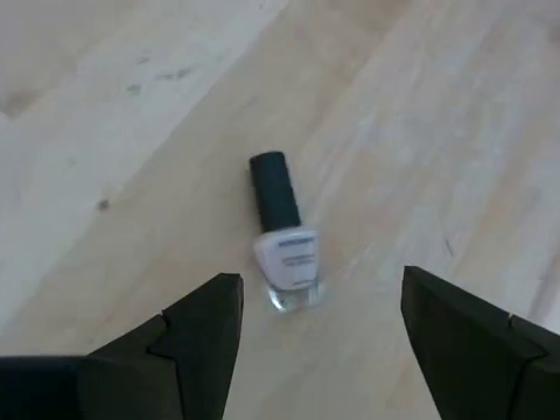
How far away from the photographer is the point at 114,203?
0.144 m

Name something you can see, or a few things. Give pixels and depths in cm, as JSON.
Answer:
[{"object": "nail polish bottle", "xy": [282, 237], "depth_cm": 14.8}]

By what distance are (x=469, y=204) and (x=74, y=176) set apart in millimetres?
179

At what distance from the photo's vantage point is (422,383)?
0.534 ft

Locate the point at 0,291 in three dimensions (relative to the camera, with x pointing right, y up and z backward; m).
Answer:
(-0.096, -0.028, -0.129)

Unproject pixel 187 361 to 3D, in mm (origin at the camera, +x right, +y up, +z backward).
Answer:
(-15, -25, -63)

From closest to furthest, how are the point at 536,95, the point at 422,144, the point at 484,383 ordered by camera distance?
the point at 484,383, the point at 422,144, the point at 536,95

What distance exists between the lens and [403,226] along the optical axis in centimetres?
17.5

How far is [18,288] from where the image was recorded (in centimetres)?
13.0

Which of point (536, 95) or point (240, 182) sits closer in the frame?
point (240, 182)

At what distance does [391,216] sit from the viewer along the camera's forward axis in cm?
17.5

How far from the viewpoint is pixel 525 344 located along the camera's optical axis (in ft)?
0.203

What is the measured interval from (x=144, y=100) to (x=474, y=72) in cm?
17.3

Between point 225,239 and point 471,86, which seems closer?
point 225,239

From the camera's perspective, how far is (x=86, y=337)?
0.133 meters

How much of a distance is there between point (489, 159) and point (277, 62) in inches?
4.76

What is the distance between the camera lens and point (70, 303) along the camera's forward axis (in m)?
0.134

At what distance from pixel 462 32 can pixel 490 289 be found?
0.463ft
